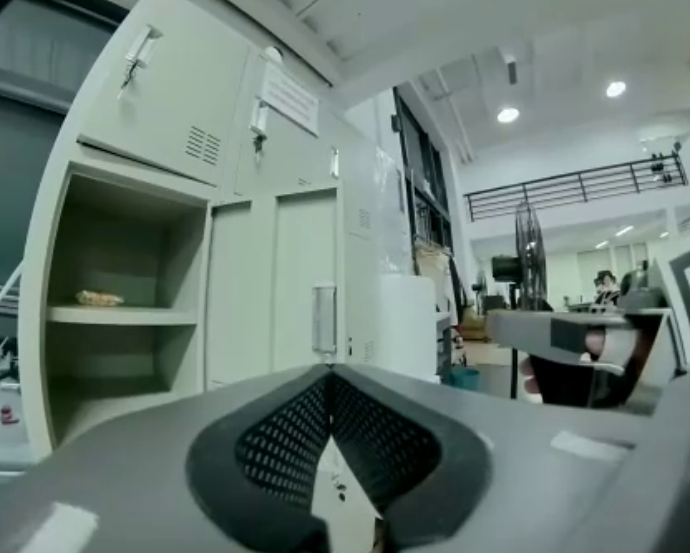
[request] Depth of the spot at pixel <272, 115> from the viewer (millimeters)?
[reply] 530 mm
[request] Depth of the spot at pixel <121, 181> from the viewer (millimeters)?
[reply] 297 mm
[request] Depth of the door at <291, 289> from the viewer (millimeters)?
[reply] 362 mm
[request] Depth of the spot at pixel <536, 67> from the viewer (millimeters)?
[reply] 3115 mm
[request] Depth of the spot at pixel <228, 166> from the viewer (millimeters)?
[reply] 438 mm
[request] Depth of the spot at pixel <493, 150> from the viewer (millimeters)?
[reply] 5393 mm
